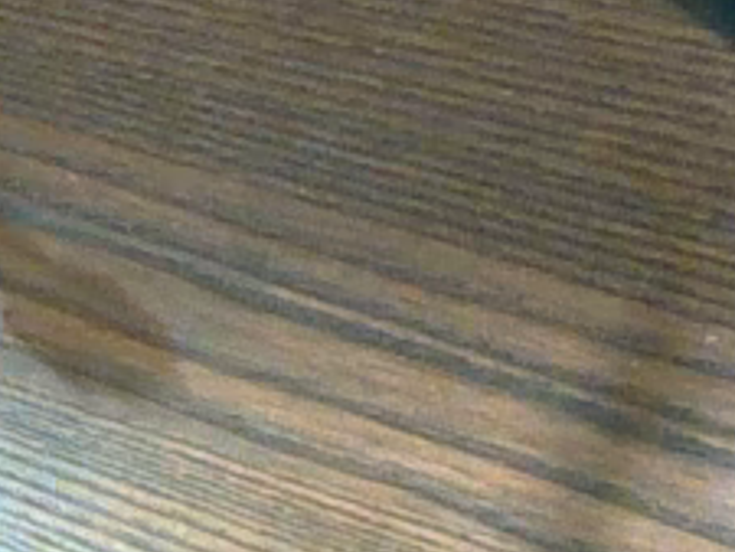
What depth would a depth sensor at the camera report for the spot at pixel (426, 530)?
157 millimetres
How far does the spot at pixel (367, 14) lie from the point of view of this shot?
156 millimetres
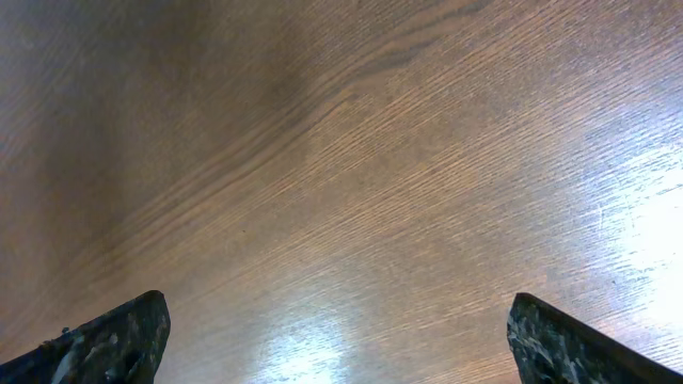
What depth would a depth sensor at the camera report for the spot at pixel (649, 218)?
211 millimetres
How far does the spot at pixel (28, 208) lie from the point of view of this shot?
395 millimetres
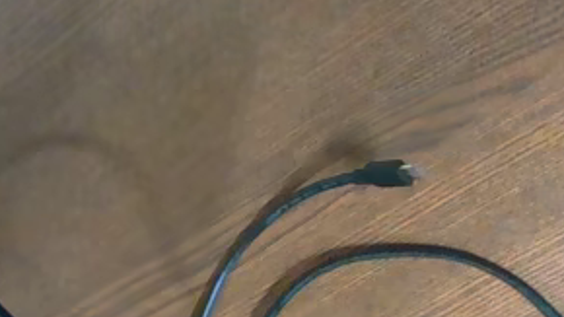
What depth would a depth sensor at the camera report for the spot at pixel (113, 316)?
380 millimetres
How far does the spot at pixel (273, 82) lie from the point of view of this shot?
355 millimetres
